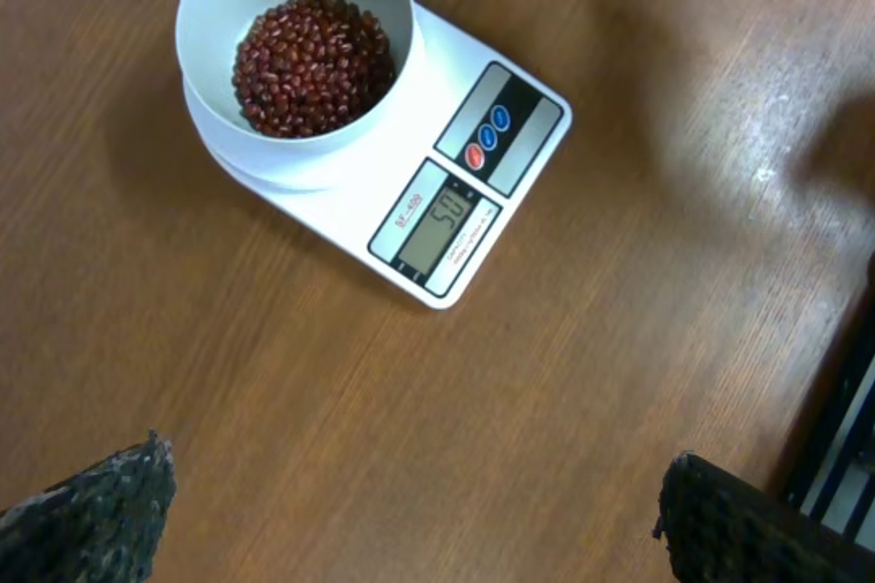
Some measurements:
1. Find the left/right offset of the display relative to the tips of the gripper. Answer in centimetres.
From here, 1.2 cm right.
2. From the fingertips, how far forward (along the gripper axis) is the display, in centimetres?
That'd be 23.2 cm.
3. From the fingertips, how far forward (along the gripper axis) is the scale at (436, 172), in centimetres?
Something like 24.5 cm.
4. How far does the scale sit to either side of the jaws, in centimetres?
Just about 0.7 cm right.
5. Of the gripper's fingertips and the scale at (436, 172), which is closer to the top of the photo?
The scale at (436, 172) is nearer the top of the photo than the gripper's fingertips.
